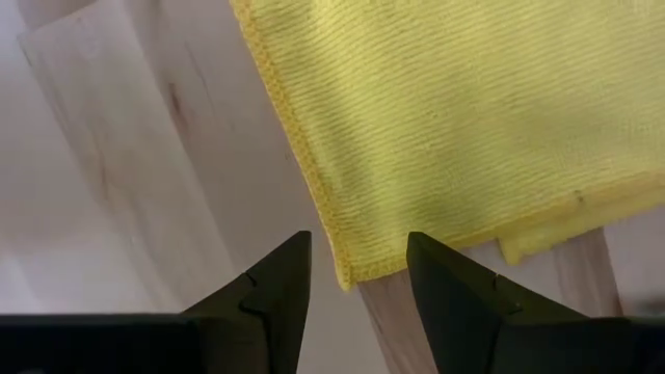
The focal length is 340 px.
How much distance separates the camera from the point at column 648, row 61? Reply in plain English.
Looks like 0.105 m.
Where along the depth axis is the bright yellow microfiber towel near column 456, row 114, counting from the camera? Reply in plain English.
The depth is 0.113 m.
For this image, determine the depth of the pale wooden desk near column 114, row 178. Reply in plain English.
0.130 m.
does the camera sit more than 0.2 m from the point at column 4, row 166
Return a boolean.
false
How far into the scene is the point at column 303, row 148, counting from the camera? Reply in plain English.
The point at column 303, row 148 sits about 0.120 m away.
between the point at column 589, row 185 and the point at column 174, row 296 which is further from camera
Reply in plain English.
The point at column 174, row 296 is the farther one.
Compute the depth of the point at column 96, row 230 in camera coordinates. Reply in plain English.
Estimated at 0.136 m.
